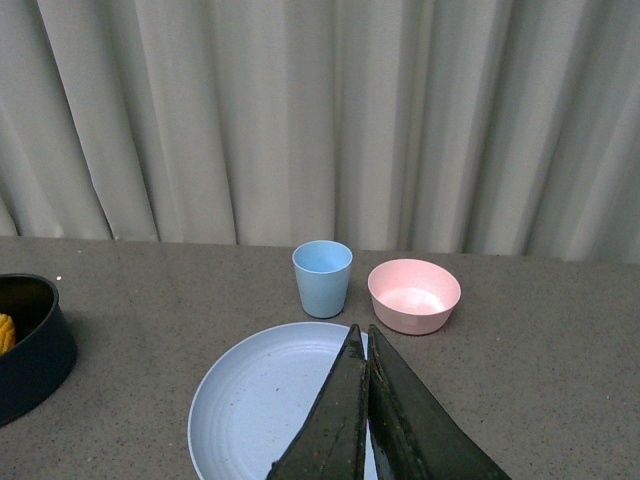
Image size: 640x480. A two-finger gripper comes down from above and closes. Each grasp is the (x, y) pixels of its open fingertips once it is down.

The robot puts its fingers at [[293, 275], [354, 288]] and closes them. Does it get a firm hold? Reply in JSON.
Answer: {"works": true}

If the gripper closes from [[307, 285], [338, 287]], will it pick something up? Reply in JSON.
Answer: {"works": false, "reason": "too_narrow"}

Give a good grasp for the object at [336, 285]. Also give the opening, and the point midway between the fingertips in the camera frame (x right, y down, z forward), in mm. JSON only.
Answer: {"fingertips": [[288, 287], [357, 286]], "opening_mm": 88, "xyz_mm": [3, 53, 507]}

